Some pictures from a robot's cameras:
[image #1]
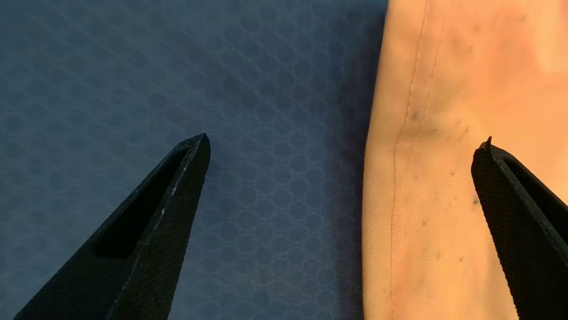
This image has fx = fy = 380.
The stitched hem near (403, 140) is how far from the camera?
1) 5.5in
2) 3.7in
1
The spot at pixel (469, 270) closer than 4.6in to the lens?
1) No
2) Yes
1
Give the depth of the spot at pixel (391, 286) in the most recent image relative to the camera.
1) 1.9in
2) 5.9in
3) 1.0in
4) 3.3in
2
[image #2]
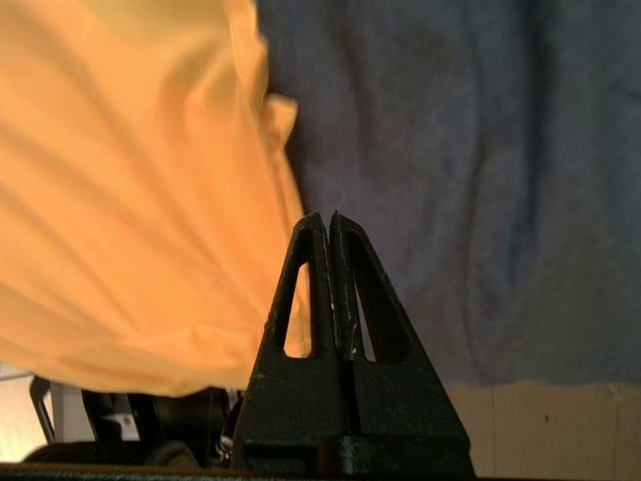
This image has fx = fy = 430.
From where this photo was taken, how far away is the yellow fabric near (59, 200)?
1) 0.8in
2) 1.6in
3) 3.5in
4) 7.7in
4
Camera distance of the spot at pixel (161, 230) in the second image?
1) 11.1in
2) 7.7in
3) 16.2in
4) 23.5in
2
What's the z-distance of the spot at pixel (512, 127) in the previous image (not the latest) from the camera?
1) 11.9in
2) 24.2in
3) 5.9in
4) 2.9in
3
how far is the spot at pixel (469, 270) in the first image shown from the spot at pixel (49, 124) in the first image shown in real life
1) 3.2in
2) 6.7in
2
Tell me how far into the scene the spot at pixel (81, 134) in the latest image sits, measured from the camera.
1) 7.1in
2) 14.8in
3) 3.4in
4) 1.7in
1
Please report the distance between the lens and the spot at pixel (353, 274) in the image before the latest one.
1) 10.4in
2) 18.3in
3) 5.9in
3
